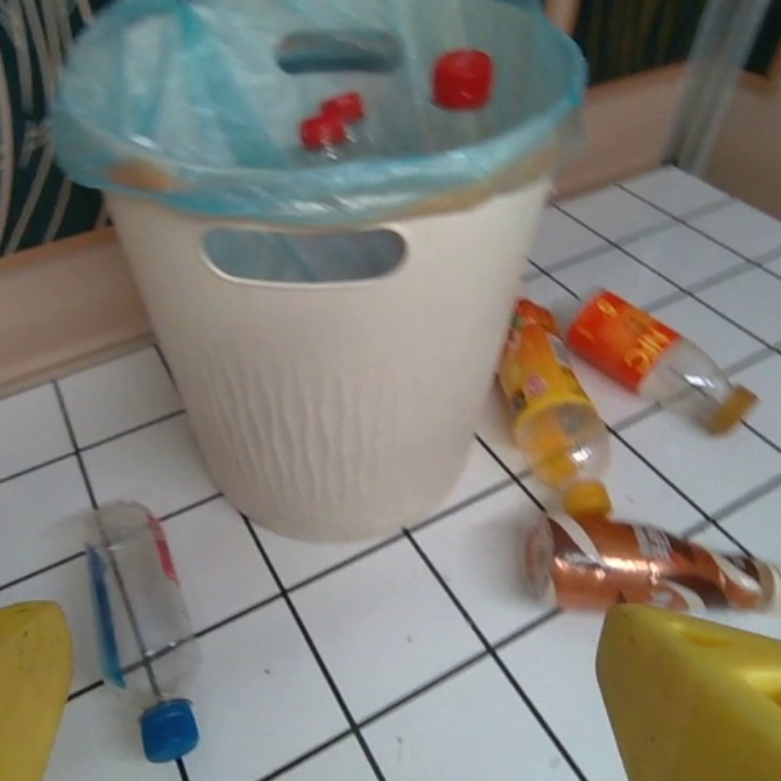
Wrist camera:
After a left-right flip of the image, is the copper-wrapped bottle located at 592,559 to the right or left of the blue cap located at 168,724? left
Is the copper-wrapped bottle located at 592,559 the wrong answer to 'which is more to the left in this image, the copper-wrapped bottle located at 592,559 or the blue cap located at 168,724?' yes
